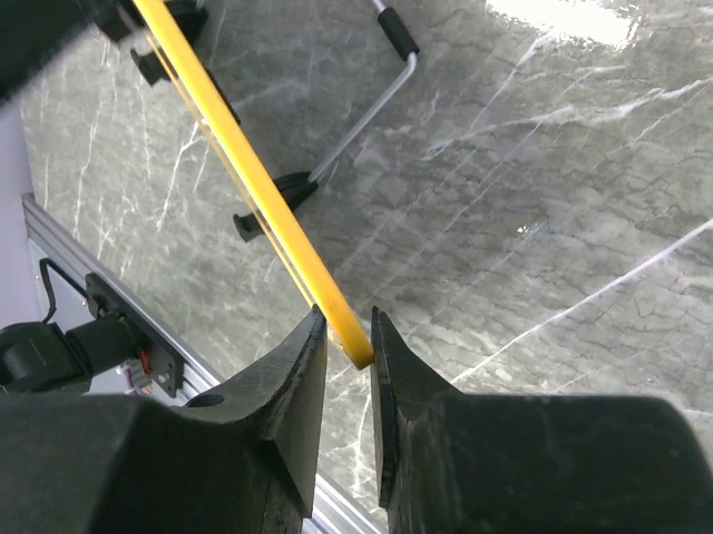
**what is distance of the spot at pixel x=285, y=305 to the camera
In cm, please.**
Roughly 35.8 centimetres

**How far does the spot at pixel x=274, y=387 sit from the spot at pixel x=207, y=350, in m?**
Roughly 0.413 metres

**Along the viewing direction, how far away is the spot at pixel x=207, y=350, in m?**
Roughly 0.460 metres

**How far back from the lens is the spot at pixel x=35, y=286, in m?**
Roughly 0.732 metres

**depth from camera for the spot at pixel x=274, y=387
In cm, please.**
Roughly 8.1 centimetres

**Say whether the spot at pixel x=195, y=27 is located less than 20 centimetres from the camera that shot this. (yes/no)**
No

